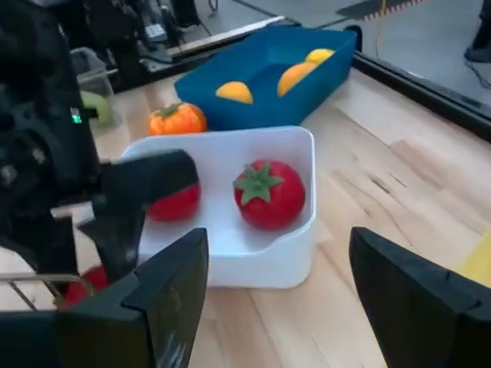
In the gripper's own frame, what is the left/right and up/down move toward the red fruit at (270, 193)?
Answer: 1.1 cm right / 5.4 cm down
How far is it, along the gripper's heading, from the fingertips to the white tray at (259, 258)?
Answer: 12.2 cm
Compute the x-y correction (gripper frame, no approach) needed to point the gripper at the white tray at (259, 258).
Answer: 0.1 cm left / 8.4 cm down
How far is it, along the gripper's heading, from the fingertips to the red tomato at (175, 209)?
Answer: 20.7 cm
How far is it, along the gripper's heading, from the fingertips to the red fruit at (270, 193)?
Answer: 17.8 cm
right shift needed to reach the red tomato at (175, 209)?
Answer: no
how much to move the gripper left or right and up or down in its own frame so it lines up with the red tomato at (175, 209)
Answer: 8.1 cm left / 8.2 cm down
